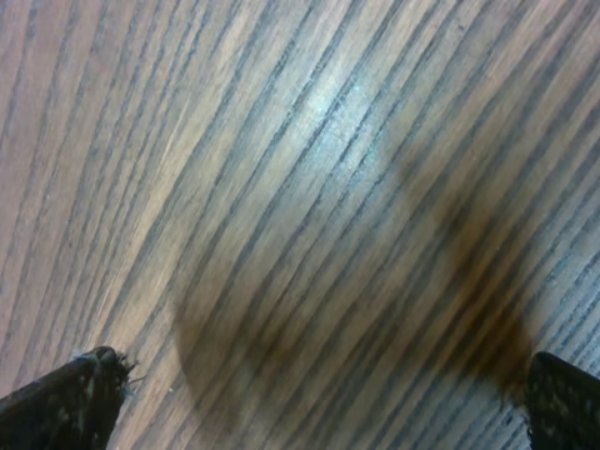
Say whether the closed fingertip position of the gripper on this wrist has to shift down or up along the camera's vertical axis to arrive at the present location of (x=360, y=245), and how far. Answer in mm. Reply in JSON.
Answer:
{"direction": "up", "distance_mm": 29}

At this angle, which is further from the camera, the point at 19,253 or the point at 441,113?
the point at 19,253

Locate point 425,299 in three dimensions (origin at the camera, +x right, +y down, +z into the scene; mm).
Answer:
(32, 19, 101)

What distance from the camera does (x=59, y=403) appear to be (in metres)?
0.074

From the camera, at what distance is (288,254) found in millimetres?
110

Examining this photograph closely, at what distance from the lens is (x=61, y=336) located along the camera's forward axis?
0.136 metres

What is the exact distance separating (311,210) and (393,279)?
2.7 cm

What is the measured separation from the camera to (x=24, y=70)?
0.124 metres

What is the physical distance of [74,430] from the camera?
0.260ft

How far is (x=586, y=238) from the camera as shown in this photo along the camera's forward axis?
0.089m

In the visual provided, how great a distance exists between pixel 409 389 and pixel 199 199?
0.252 feet

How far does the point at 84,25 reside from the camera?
116 millimetres

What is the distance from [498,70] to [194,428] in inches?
5.15

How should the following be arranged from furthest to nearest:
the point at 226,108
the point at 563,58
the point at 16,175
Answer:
1. the point at 16,175
2. the point at 226,108
3. the point at 563,58

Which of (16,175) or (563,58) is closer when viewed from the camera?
(563,58)

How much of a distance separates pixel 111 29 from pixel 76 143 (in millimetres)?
34

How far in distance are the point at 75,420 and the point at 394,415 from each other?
0.075 metres

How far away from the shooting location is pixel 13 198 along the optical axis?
133 millimetres

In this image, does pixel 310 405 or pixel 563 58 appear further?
pixel 310 405

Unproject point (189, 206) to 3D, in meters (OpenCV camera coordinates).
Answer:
(-0.030, -0.005, 0.116)

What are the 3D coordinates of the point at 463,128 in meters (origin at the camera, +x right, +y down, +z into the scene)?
(0.039, -0.023, 0.093)

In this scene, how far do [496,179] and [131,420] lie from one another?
0.131 metres

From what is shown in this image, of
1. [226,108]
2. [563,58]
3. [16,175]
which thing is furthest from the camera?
[16,175]

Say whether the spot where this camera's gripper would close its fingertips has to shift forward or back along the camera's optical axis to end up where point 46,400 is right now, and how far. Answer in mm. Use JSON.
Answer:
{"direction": "back", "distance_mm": 22}

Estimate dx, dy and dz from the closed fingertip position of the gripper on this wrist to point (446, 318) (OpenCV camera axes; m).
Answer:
(0.030, -0.011, 0.006)

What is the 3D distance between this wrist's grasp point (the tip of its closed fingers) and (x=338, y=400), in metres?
0.023

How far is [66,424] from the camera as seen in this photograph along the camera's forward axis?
0.250 feet
